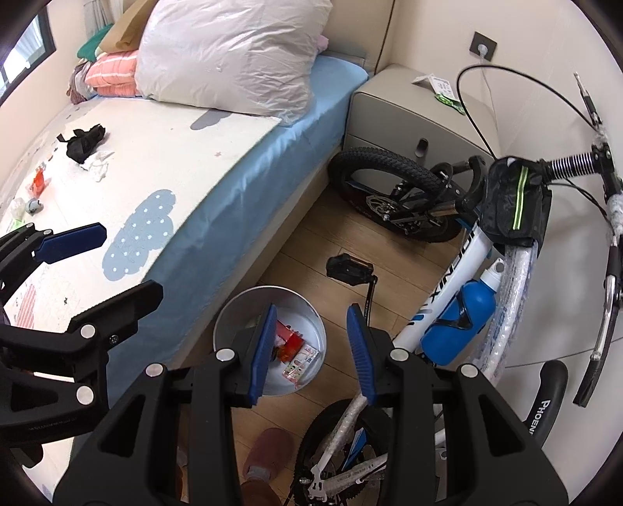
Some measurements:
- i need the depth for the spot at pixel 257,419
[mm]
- 576 millimeters
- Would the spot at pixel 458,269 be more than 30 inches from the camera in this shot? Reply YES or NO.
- NO
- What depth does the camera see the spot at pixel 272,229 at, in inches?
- 21.3 inches
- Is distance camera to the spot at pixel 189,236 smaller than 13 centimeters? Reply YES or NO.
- NO
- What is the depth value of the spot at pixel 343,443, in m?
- 0.362 meters
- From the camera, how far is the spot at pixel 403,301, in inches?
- 29.7 inches
